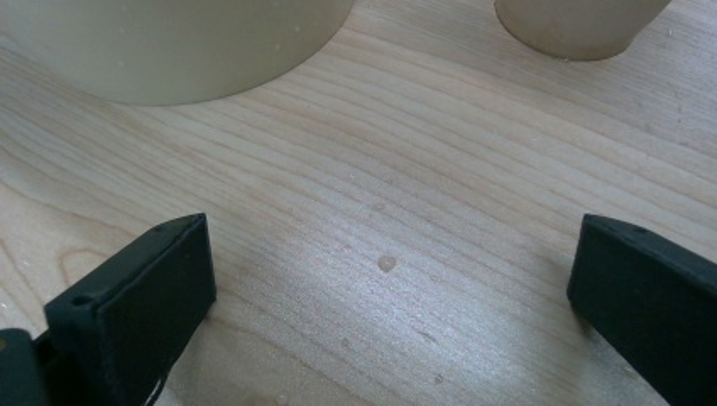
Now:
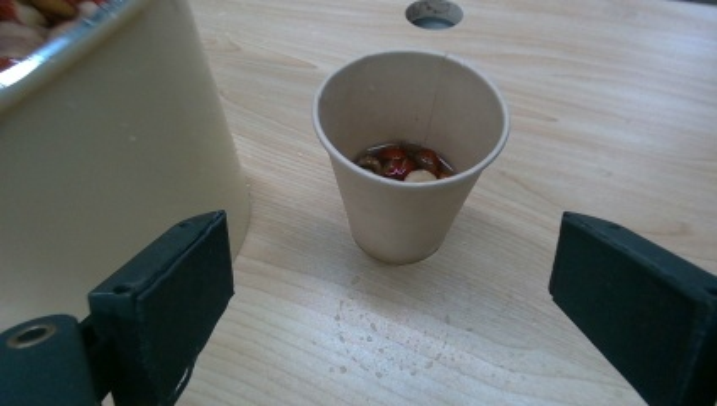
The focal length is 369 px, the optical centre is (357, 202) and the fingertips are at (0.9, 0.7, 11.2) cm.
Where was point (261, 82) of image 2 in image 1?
out of view
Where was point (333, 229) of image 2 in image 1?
[474, 14]
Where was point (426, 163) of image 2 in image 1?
out of view
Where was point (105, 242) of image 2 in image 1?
out of view
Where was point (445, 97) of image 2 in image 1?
out of view
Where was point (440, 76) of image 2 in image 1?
out of view
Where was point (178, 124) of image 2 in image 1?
out of view
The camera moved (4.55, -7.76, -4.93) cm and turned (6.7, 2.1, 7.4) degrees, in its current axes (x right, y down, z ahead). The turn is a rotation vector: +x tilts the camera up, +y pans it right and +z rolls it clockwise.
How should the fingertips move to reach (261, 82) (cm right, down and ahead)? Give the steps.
Match in image 1: out of view, so can't triangulate
Estimated depth ≈ 27.9 cm
Right of the camera = (x - centre x) · depth / focal length = (261 - 357) · 27.9 / 369 = -7.3 cm
Down from the camera = (y - centre y) · depth / focal length = (82 - 202) · 27.9 / 369 = -9.1 cm
Offset = (right, down, depth) - fingertips = (-7.3, -9.1, 27.9) - (0.9, 0.7, 11.2) = (-8.2, -9.8, 16.7) cm
Between the fingers? no
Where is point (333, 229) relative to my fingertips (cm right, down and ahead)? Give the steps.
Match in image 1: (474, 14)
Lens distortion: small
Without the rotation = (474, 14) rotated by (-6.7, -2.1, -7.4) degrees = (433, 55)
Parallax in y = 55 - 229 = -174 px
Pixels from centre = 55 - 202 = -147 px
Depth = (focal length · move down - pixels from centre · move ahead) / parallax = (369 · (-7.76) - (-147) · (-4.93)) / (-174) = (-2863.44 - 724.71) / (-174) = -3588.15 / (-174) = 20.6 cm
Right of the camera = (x - centre x) · depth / focal length = (333 - 357) · 20.6 / 369 = -1.3 cm
Down from the camera = (y - centre y) · depth / focal length = (229 - 202) · 20.6 / 369 = 1.5 cm
Offset = (right, down, depth) - fingertips = (-1.3, 1.5, 20.6) - (0.9, 0.7, 11.2) = (-2.2, 0.8, 9.4) cm
Between the fingers? no
